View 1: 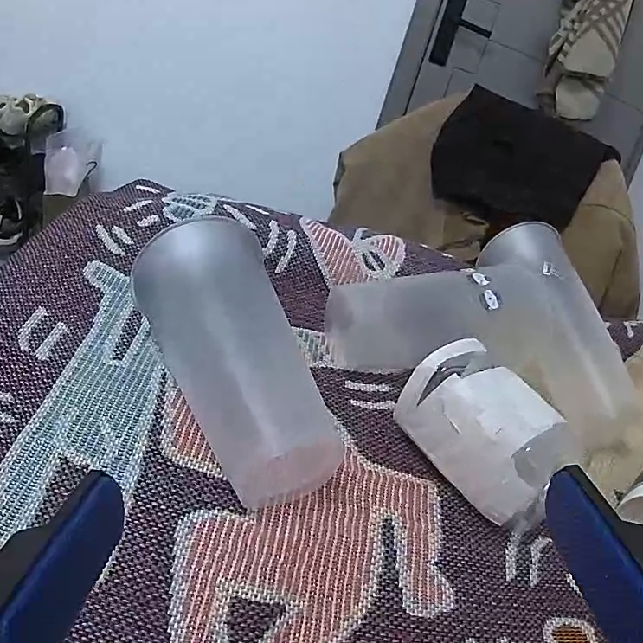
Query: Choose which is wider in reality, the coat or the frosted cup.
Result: the coat
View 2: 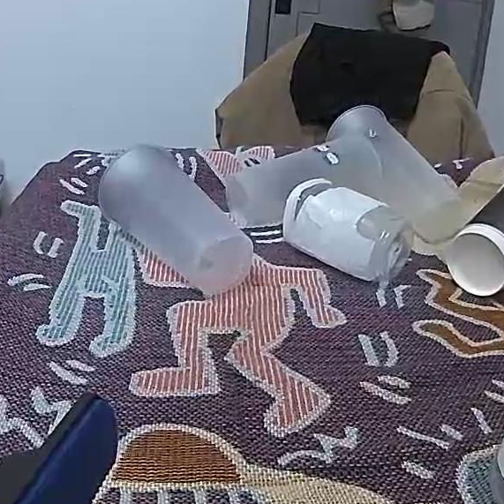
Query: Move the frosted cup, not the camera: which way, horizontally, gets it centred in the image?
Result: right
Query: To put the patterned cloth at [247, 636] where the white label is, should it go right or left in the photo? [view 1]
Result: right
